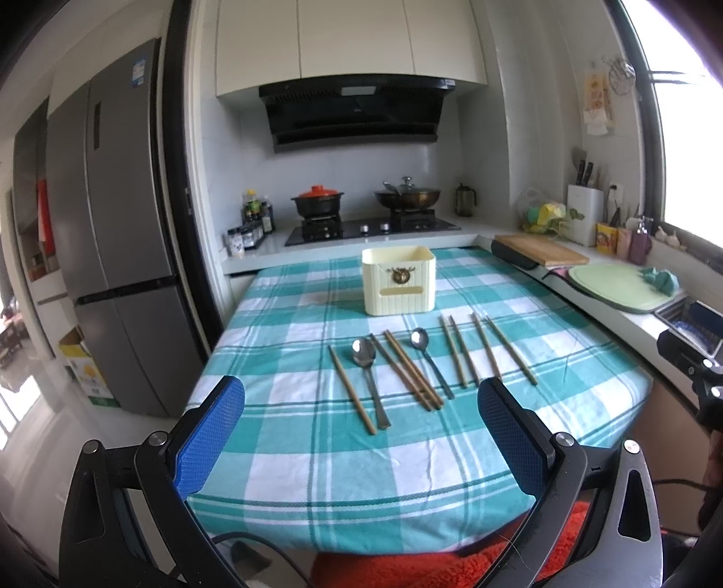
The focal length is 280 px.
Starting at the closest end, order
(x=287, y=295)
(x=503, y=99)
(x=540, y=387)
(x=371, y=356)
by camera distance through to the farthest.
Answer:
(x=540, y=387), (x=371, y=356), (x=287, y=295), (x=503, y=99)

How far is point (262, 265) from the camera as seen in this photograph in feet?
3.334

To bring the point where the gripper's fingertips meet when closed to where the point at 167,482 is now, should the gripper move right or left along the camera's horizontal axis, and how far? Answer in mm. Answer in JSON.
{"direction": "left", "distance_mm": 50}

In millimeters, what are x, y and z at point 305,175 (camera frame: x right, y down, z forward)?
(-299, -685, 1417)

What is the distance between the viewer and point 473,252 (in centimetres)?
102.1

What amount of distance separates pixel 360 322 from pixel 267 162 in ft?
3.959

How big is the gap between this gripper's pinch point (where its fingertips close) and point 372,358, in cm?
35.9

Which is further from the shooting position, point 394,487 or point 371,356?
point 371,356

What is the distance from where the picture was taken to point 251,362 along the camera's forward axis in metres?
0.507

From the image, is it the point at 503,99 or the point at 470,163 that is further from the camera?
the point at 470,163

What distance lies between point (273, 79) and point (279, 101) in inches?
5.59

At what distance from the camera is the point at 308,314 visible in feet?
2.208

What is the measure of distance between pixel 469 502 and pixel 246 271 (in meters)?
1.043

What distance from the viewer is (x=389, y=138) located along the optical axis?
4.347 ft

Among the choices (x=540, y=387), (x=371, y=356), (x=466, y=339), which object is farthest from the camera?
(x=466, y=339)

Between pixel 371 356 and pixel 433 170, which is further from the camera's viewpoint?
pixel 433 170

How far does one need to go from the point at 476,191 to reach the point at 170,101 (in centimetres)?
152.3

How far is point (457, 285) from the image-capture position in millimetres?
757

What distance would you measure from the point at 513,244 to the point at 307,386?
31.51 inches

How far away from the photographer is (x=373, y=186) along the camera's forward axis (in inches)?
58.41

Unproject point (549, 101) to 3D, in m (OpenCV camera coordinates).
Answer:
(0.851, -0.884, 0.786)

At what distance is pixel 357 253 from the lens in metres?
1.038

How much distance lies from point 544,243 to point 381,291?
2.227 ft

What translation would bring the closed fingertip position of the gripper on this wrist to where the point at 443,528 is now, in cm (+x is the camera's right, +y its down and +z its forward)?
(8.9, 20.7, 8.0)

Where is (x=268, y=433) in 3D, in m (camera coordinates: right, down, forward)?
(-0.129, 0.189, 0.348)

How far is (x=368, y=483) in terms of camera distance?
0.887 feet

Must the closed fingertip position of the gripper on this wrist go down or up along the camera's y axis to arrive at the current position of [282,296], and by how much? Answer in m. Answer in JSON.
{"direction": "up", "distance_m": 0.043}
